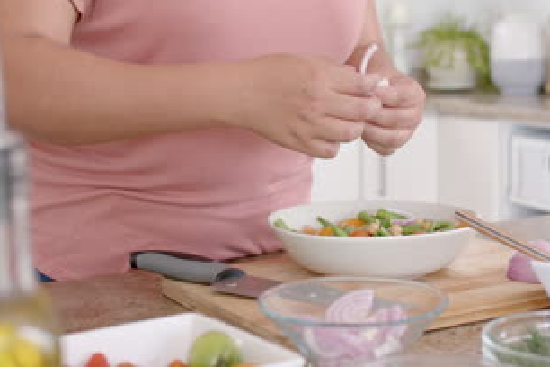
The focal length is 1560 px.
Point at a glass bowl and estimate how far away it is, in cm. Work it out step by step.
Location: (354, 319)
Edges: (265, 313), (444, 308)
Size in the image = √((444 - 265)² + (313 - 308)²) = 179 px
True size ≈ 14.3 cm
Distance = focal length × true size / size in the image = 1560 × 14.3 / 179 = 124.6 cm
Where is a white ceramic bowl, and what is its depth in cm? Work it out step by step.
Location: (371, 247)
Edges: (274, 231), (464, 245)
Size in the image = √((464 - 274)² + (245 - 231)²) = 191 px
True size ≈ 18.6 cm
Distance = focal length × true size / size in the image = 1560 × 18.6 / 191 = 151.9 cm
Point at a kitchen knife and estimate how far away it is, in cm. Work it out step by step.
Location: (229, 277)
Edges: (132, 259), (398, 303)
Size in the image = √((398 - 132)² + (303 - 259)²) = 270 px
True size ≈ 25.9 cm
Distance = focal length × true size / size in the image = 1560 × 25.9 / 270 = 149.6 cm
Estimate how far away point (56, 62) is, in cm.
140.6
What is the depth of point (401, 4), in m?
3.900
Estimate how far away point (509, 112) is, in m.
3.298
